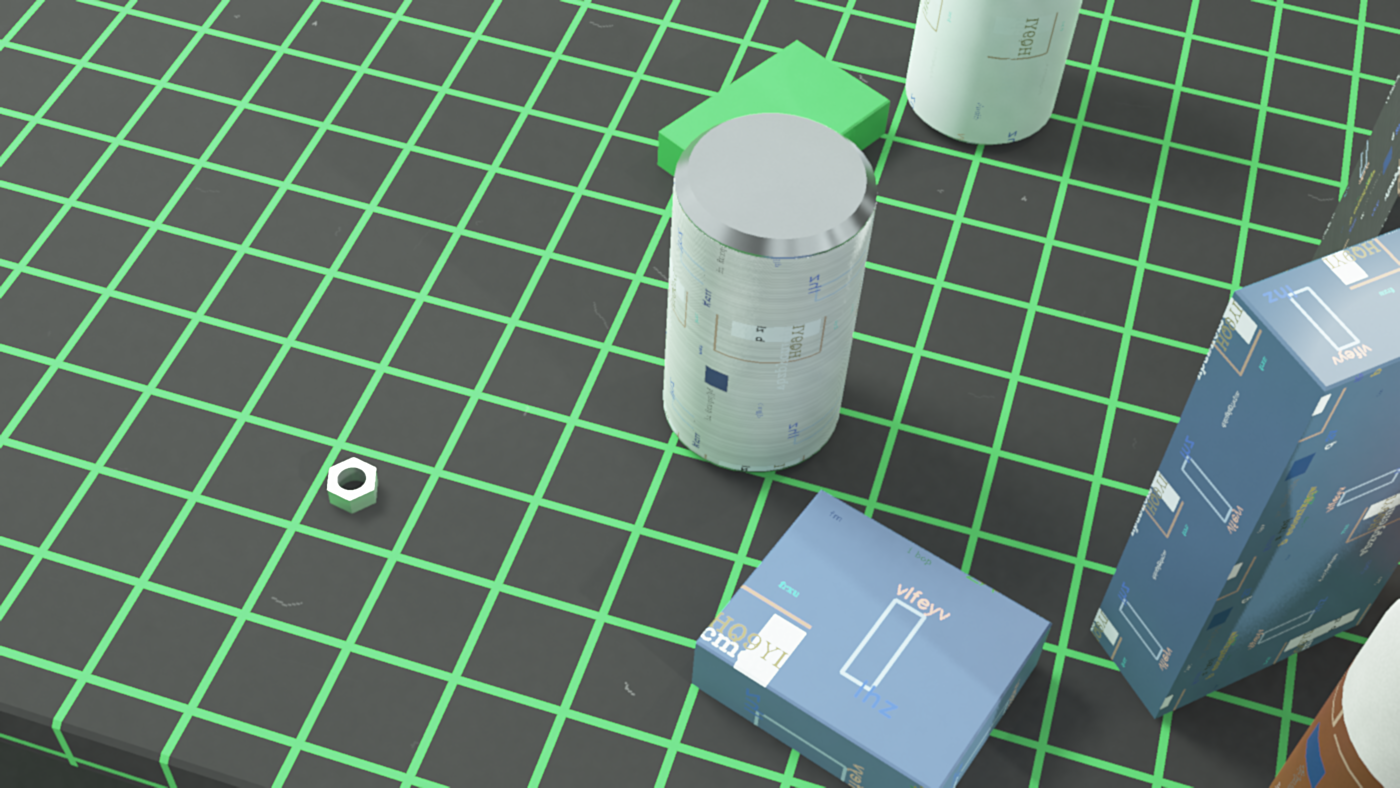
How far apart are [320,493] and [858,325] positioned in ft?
0.711

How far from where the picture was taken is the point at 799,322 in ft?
1.878

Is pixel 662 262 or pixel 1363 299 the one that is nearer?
pixel 1363 299

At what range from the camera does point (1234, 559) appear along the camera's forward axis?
1.672 feet

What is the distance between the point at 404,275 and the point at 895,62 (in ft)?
0.814

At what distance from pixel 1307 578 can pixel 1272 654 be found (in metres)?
0.051

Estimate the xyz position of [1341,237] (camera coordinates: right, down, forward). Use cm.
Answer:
(23.7, -5.8, 64.5)

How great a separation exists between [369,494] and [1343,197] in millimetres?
379

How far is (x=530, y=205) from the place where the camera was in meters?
0.720

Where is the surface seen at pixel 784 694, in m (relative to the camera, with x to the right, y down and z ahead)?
(0.027, 0.095, 0.551)

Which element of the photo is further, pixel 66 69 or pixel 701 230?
pixel 66 69

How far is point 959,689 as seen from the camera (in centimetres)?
55.5

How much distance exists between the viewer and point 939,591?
578mm

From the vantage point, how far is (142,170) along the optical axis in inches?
28.44

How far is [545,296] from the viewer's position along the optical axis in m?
0.689

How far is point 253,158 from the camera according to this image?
730 millimetres

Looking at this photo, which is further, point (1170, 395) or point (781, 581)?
point (1170, 395)
